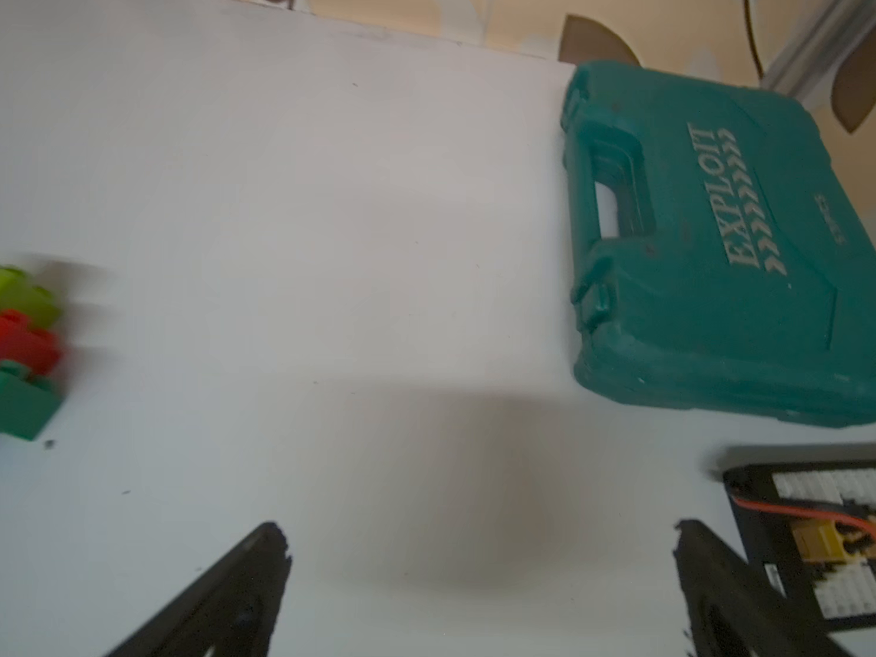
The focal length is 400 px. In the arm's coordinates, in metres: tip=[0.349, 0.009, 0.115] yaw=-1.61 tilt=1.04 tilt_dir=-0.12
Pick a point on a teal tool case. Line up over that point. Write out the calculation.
Teal tool case: at (757, 252)
Going straight down, the gripper lands at: (440, 574)
Offset right in the picture ≈ 0.170 m
Offset up in the picture ≈ 0.150 m
Picture right, in the arm's axes = (cos(yaw), sin(yaw)) = (cos(-1.61), sin(-1.61)) = (-0.039, -0.999)
Picture up, in the arm's axes = (-sin(yaw), cos(yaw)) = (0.999, -0.039)
Move = offset right × picture right + offset up × picture up = 0.170 × (-0.039, -0.999) + 0.150 × (0.999, -0.039) = (0.143, -0.176) m
Target = tip + move = (0.349, 0.009) + (0.143, -0.176) = (0.492, -0.167) m
Length of the move = √(0.143² + (-0.176)²) = 0.227 m
Lined up already (within 0.02 m)? 0.227 ≥ 0.02, so no
